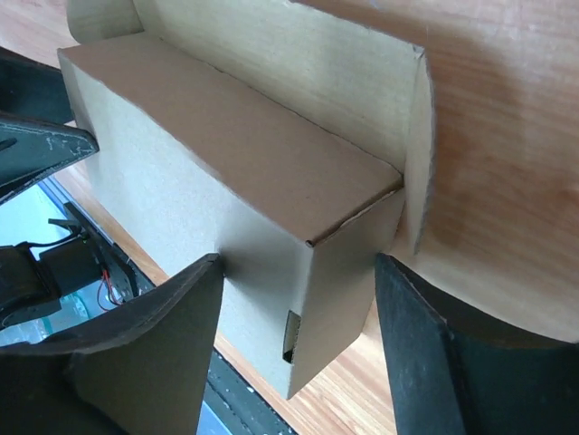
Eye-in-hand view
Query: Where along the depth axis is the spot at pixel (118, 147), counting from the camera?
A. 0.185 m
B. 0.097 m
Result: A
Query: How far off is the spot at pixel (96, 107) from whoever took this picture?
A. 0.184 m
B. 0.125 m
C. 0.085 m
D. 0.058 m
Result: A
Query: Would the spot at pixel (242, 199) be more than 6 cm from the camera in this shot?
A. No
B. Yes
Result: B
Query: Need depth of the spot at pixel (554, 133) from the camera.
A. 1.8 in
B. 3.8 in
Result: B
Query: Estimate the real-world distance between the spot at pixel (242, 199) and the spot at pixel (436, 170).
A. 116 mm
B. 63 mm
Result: B
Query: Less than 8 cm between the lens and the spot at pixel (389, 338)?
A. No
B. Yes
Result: A
